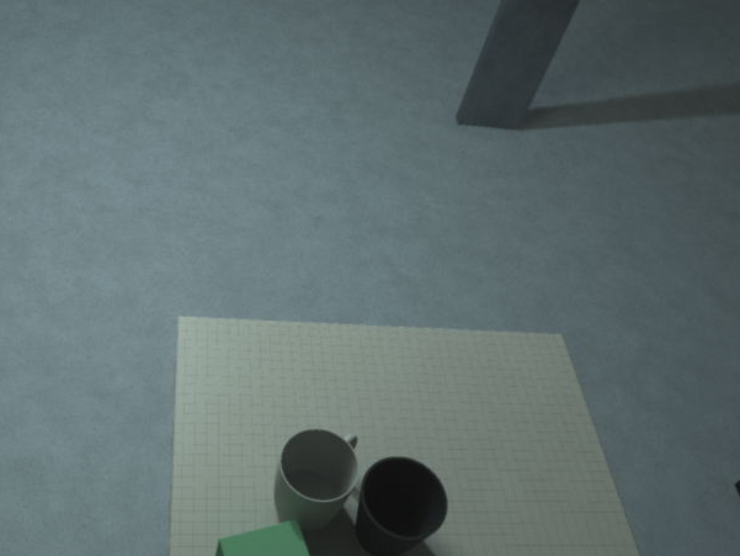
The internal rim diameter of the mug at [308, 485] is 8 centimetres.
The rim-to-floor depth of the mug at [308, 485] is 8 centimetres.
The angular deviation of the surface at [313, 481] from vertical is 90°.
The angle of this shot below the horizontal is 46°.
